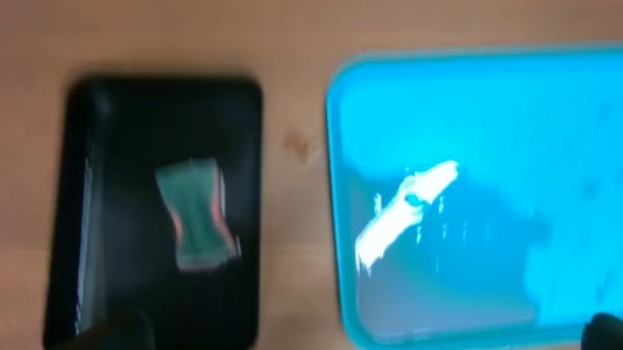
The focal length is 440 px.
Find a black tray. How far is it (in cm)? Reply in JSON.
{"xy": [146, 123], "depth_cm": 45.3}
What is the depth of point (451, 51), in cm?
49.3
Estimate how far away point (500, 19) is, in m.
0.504
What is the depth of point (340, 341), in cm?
43.9
